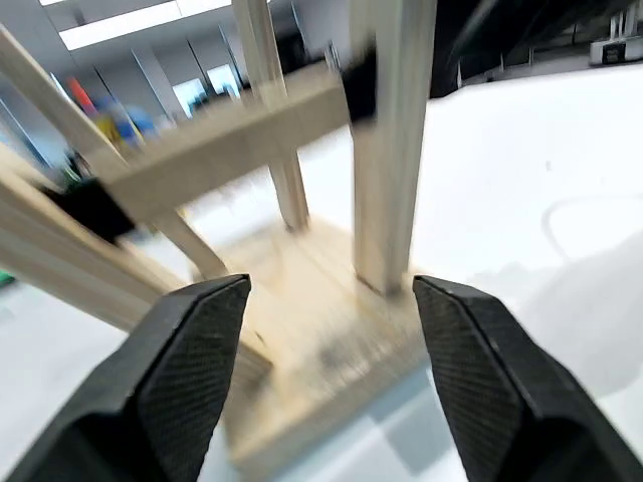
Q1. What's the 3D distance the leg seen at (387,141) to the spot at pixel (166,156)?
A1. 8.8 cm.

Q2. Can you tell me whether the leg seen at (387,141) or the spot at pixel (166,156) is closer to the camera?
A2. The spot at pixel (166,156).

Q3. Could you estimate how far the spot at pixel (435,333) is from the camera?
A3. 8.3 cm.

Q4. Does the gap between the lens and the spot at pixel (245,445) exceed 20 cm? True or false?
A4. False.

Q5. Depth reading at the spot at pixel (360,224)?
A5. 17.9 cm.

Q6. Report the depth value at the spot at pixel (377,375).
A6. 15.1 cm.

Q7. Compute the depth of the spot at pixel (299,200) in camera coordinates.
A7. 30.0 cm.

